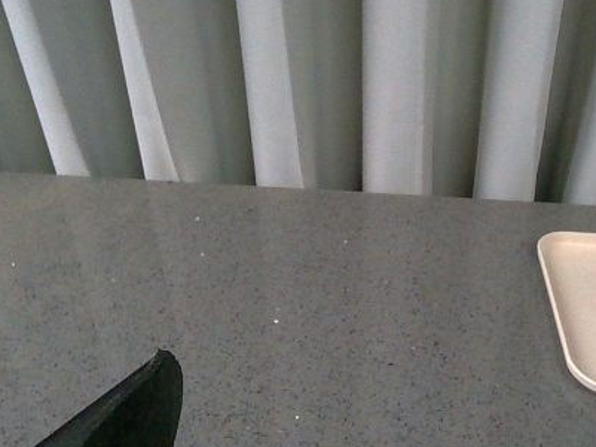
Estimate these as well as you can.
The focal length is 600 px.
> depth from camera for the surface at 260,162
Measure in mm.
720 mm
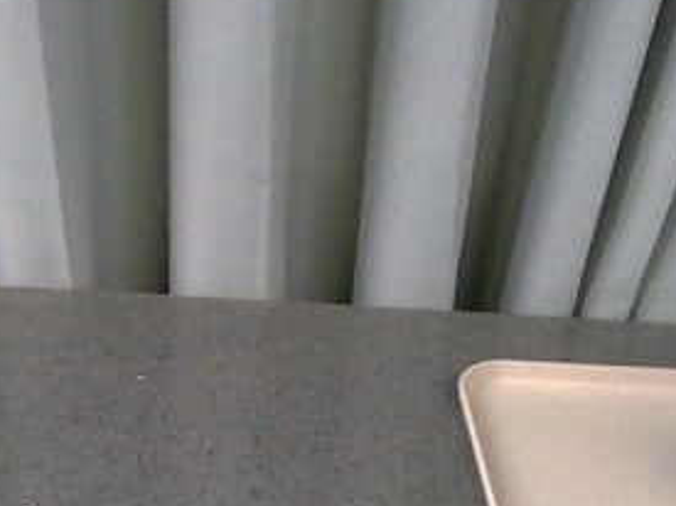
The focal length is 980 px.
> depth from camera for the surface at 443,187
Measure in mm.
674 mm
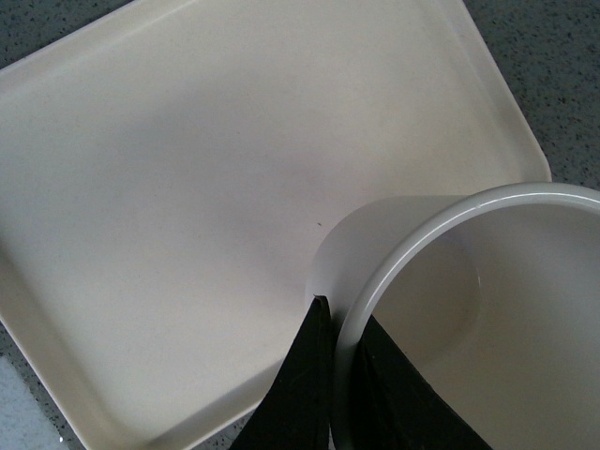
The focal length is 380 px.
> depth from camera for the surface at 361,112
Measure in mm.
221 mm
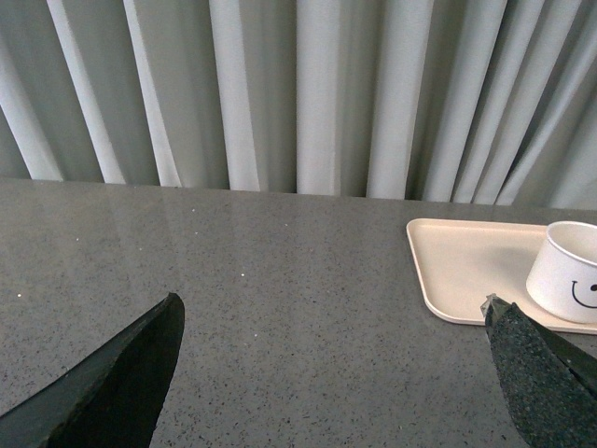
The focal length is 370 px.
> depth from camera for the surface at 134,340
Measure in mm.
78 mm
